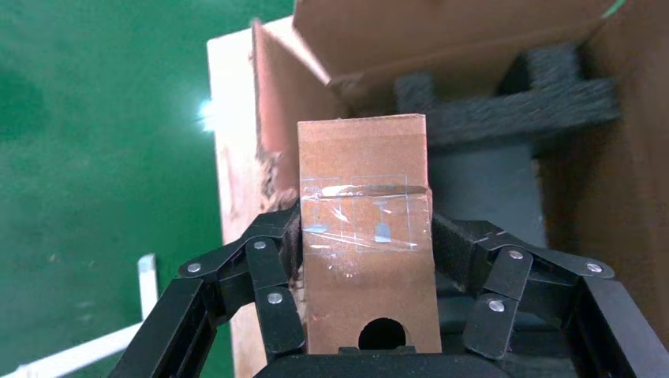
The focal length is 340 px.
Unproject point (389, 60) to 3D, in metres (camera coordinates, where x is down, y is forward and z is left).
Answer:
(-0.118, 0.302, -0.048)

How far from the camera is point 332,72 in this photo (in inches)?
12.30

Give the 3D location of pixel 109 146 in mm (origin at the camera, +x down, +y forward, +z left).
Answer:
(-74, 544, 361)

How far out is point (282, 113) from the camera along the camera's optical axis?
0.231 m

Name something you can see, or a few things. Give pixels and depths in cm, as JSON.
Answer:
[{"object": "taped box", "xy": [367, 314], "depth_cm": 13.7}]

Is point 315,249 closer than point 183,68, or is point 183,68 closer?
point 315,249

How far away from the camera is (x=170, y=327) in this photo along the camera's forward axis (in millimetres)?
85

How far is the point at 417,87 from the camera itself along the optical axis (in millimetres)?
319

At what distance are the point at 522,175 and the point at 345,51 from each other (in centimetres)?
26.6

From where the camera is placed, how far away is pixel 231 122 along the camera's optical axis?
18.57 inches

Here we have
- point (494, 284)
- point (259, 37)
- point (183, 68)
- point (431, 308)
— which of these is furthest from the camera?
point (183, 68)

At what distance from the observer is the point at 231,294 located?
0.364 ft

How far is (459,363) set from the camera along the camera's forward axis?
71 millimetres

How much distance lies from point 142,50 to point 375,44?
0.425 m

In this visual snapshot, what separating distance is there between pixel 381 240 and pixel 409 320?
1.30 inches

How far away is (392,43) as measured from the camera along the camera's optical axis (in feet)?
0.914

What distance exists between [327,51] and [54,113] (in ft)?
1.811

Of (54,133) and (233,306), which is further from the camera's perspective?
(54,133)
